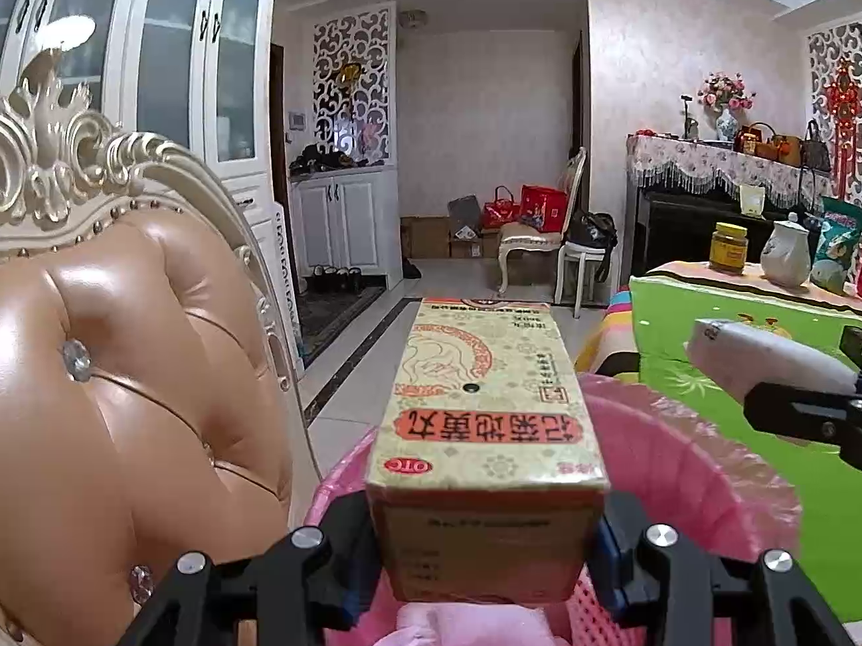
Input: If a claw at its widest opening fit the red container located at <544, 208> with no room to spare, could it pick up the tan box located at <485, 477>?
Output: Yes.
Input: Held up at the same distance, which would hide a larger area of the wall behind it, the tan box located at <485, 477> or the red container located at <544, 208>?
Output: The red container.
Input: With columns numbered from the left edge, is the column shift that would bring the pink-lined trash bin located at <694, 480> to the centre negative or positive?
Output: Negative.
